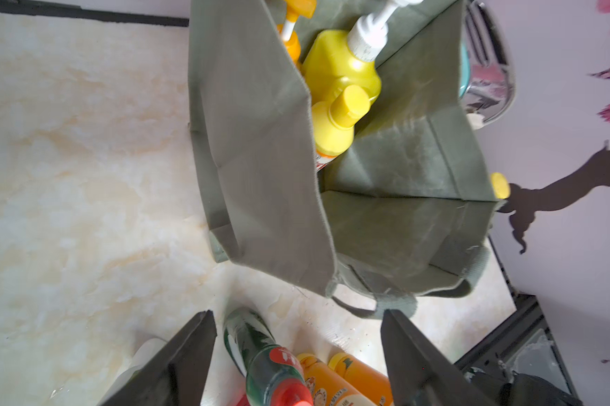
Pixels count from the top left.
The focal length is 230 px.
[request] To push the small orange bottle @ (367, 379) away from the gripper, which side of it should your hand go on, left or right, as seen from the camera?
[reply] left
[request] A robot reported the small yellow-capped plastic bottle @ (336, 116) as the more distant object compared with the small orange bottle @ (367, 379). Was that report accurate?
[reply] no
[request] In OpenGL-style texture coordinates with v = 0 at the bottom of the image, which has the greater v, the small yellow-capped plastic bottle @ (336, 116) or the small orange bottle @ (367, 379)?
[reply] the small yellow-capped plastic bottle
